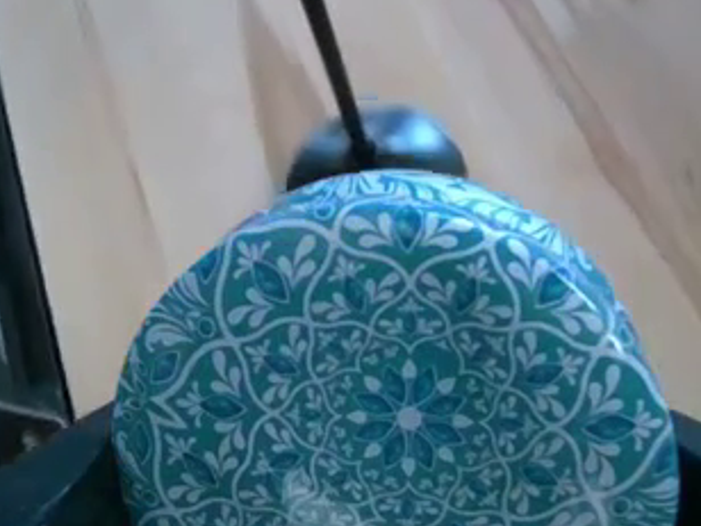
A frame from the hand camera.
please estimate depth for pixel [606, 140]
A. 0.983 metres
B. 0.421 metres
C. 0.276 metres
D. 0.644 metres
C
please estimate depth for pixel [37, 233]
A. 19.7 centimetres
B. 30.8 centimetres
B
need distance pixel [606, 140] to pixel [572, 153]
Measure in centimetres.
1.3 centimetres
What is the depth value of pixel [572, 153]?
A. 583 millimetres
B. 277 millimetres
B
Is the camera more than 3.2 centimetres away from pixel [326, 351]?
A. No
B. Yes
B
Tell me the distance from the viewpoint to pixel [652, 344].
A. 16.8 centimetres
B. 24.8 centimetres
B
